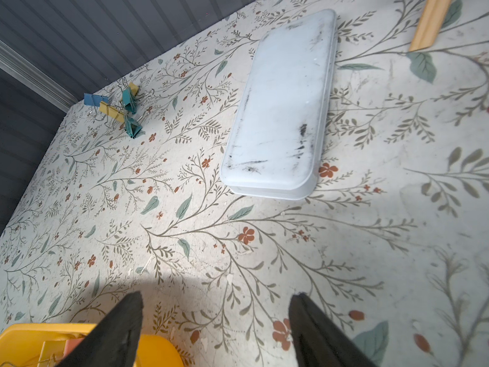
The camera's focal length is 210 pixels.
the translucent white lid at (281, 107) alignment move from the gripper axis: 6 centimetres right; 6 centimetres up
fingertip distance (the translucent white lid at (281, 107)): 17 centimetres
